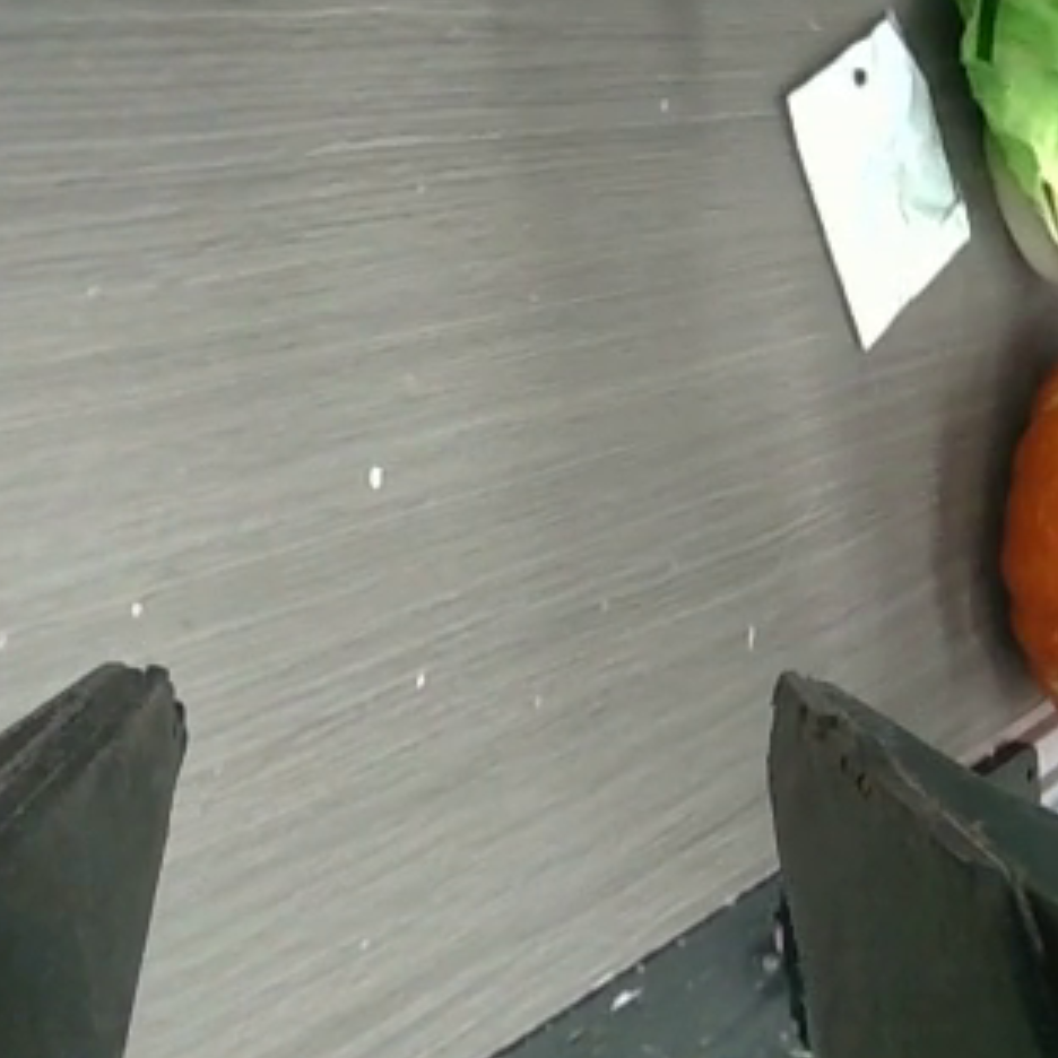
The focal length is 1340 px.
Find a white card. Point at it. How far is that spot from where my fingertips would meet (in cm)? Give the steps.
Where the fingertips would meet: at (468, 703), depth ≈ 14.9 cm
White card: at (869, 133), depth ≈ 52.5 cm
Ahead = object depth − fingertip depth = 52.5 − 14.9 = 37.6 cm
Right of the fingertips ≈ 15.0 cm
Down from the fingertips ≈ -17.9 cm
Total distance = √(ahead² + right² + down²) = √(37.6² + 15.0² + (-17.9)²) = 44.3 cm
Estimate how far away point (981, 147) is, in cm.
58.7
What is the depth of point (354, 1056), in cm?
38.7
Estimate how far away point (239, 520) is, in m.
0.35
